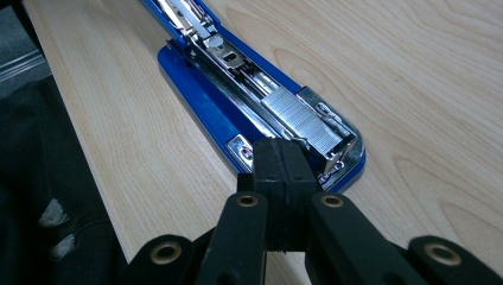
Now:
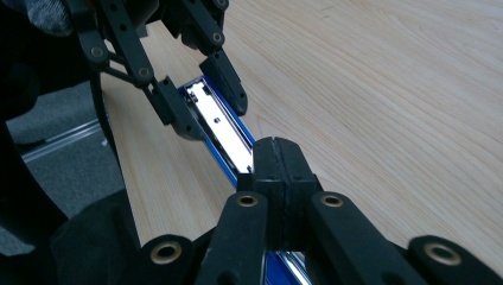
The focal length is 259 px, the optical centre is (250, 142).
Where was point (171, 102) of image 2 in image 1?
moved
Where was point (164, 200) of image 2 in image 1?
[80, 43]
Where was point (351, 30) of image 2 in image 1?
out of view
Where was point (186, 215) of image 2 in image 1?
[104, 53]
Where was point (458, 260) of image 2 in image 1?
on the gripper
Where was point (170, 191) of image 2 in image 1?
[87, 37]
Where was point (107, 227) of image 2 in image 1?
[35, 99]
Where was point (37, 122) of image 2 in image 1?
out of view
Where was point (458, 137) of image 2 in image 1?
out of view
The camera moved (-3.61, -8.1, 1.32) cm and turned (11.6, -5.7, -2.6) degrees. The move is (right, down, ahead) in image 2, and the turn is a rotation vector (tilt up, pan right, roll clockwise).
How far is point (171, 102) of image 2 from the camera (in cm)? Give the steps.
Same point in image 1: it moved, so can't triangulate
Estimated depth ≈ 13.8 cm
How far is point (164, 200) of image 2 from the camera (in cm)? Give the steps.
Same point in image 1: (80, 43)
Lens distortion: small
Without the rotation = (80, 43) rotated by (-11.6, 5.7, 2.6) degrees = (126, 97)
Shift in y = 97 - 200 = -103 px
Pixels from centre = 97 - 142 = -45 px
Depth = (focal length × move down - pixels from centre × move ahead) / shift = (259 × (-8.1) - (-45) × 1.32) / (-103) = (-2097.9 - (-59.4)) / (-103) = -2038.5 / (-103) = 19.8 cm
